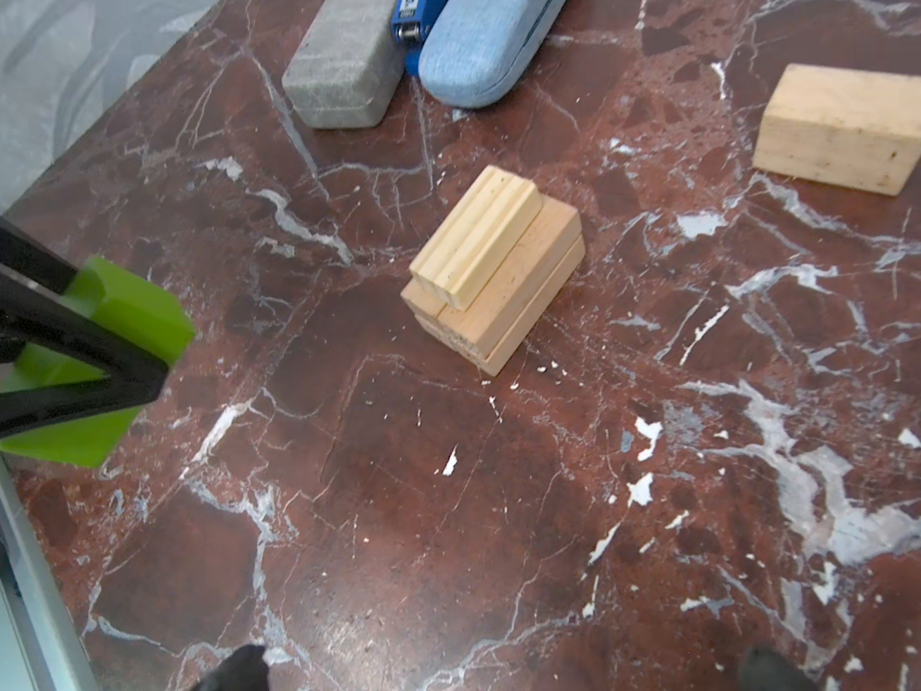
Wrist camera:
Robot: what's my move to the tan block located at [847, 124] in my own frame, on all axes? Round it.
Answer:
The three-part move needed to put the fingertips on the tan block located at [847, 124] is 6 in right, 4 in up and 6 in forward.
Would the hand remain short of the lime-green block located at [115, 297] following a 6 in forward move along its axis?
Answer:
no
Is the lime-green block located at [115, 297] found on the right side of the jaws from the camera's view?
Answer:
no
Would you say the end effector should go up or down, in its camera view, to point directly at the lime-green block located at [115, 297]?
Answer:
In my own camera frame, to point at the lime-green block located at [115, 297] I have to go up.
